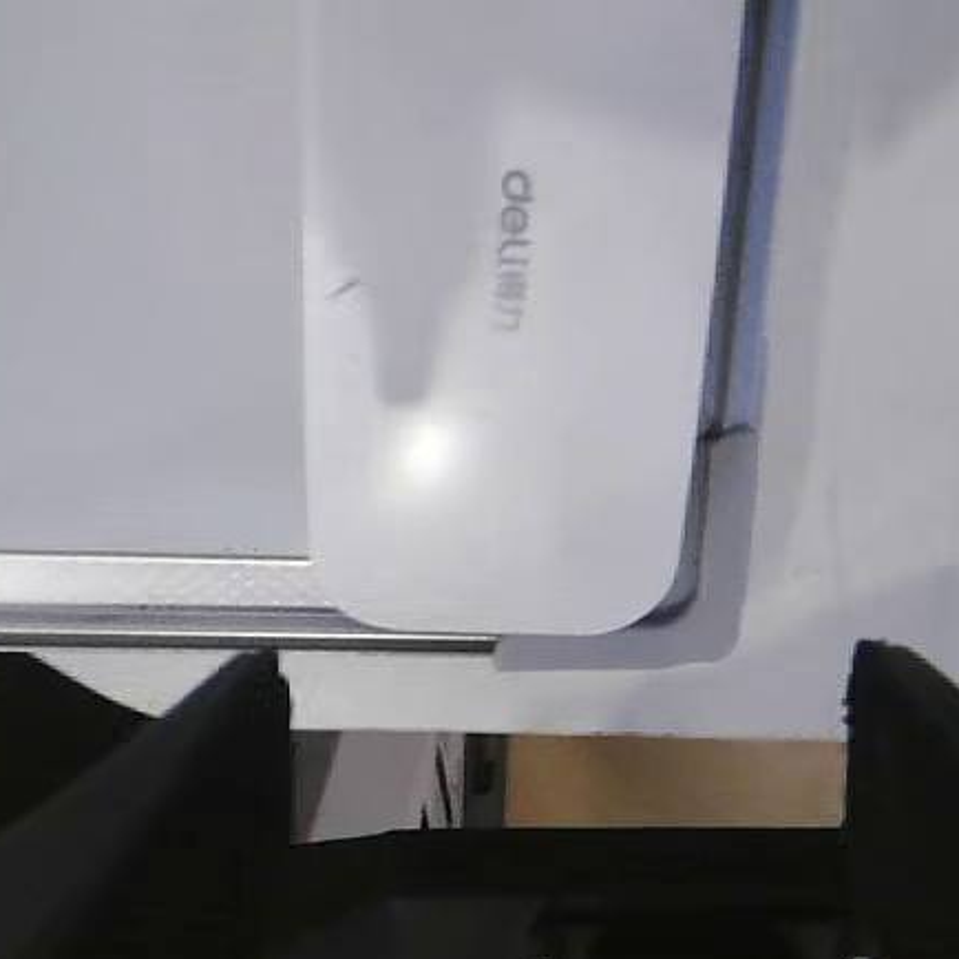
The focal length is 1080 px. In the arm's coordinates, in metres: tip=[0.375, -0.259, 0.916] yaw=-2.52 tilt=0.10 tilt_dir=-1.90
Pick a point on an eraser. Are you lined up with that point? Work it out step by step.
Eraser: pixel (507, 332)
Going straight down, the gripper lands at: (533, 519)
Offset right in the image ≈ -0.004 m
Offset up in the image ≈ 0.031 m
Image right, in the arm's axes = (cos(yaw), sin(yaw)) = (cos(-2.52), sin(-2.52)) = (-0.813, -0.582)
Image up, in the arm's axes = (-sin(yaw), cos(yaw)) = (0.582, -0.813)
Move = offset right · image right + offset up · image up = -0.004 · (-0.813, -0.582) + 0.031 · (0.582, -0.813) = (0.021, -0.023) m
New position = tip + move = (0.375, -0.259) + (0.021, -0.023) = (0.396, -0.282) m
Length of the move = √(0.021² + (-0.023)²) = 0.031 m
Lined up (within 0.02 m)? 0.031 ≥ 0.02, so no
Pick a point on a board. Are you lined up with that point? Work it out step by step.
Board: pixel (85, 266)
Going straight down, the gripper lands at: (533, 519)
Offset right in the image ≈ -0.075 m
Offset up in the image ≈ 0.034 m
Image right, in the arm's axes = (cos(yaw), sin(yaw)) = (cos(-2.52), sin(-2.52)) = (-0.813, -0.582)
Image up, in the arm's axes = (-sin(yaw), cos(yaw)) = (0.582, -0.813)
Move = offset right · image right + offset up · image up = -0.075 · (-0.813, -0.582) + 0.034 · (0.582, -0.813) = (0.081, 0.016) m
New position = tip + move = (0.375, -0.259) + (0.081, 0.016) = (0.456, -0.243) m
Length of the move = √(0.081² + 0.016²) = 0.083 m
Lined up (within 0.02 m)? 0.083 ≥ 0.02, so no
